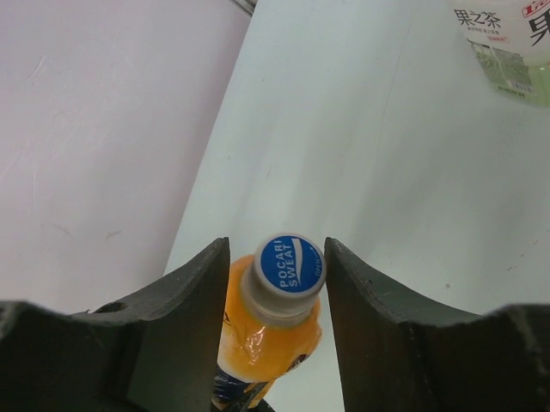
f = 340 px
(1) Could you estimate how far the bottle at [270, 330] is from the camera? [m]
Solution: around 0.147 metres
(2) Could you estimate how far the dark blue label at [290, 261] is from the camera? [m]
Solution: around 0.137 metres
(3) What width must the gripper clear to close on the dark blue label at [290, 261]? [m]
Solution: around 0.025 metres
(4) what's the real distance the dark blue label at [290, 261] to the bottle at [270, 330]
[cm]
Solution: around 3.4 centimetres
